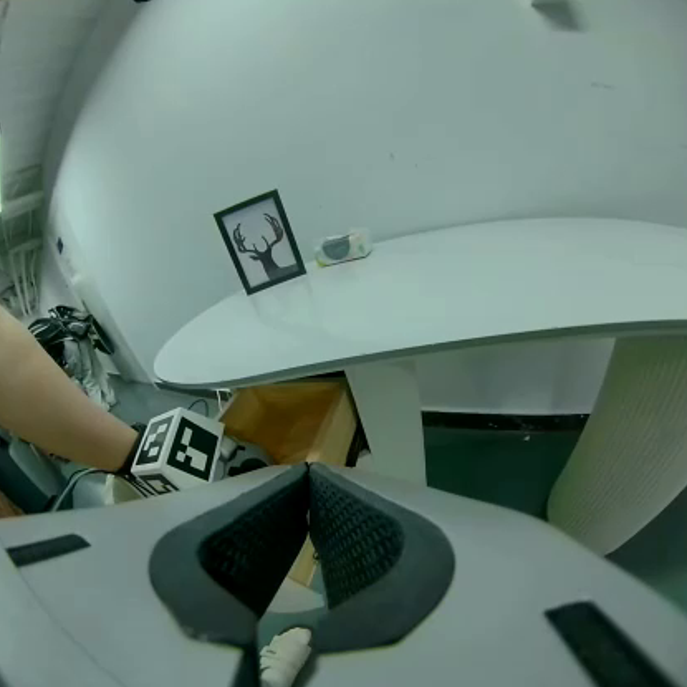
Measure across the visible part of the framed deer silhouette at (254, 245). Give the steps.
Physical size ≈ 14.8 cm
Edges: (231, 255), (291, 231)
Apparent size = sqrt((291 - 231)^2 + (255 - 231)^2) = 65 px
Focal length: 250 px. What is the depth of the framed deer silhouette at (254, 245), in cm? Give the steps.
Depth = focal length * physical size / apparent size = 250 * 14.8 / 65 = 56.9 cm
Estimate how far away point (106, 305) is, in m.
1.96
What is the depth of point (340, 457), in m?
0.36
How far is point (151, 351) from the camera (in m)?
1.92
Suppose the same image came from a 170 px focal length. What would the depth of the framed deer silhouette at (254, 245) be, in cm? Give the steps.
Depth = focal length * physical size / apparent size = 170 * 14.8 / 65 = 38.7 cm
